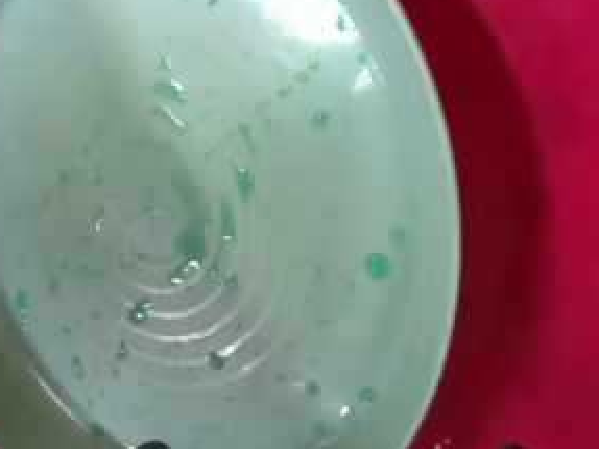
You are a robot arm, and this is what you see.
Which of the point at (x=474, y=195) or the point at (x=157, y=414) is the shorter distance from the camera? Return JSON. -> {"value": "point at (x=474, y=195)"}
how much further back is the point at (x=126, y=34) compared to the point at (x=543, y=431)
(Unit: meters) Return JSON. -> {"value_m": 0.037}
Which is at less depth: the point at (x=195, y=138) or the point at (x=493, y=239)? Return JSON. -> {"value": "point at (x=493, y=239)"}
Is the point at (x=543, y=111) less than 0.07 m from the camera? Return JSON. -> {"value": false}
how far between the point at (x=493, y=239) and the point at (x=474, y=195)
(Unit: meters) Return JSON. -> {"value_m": 0.010}
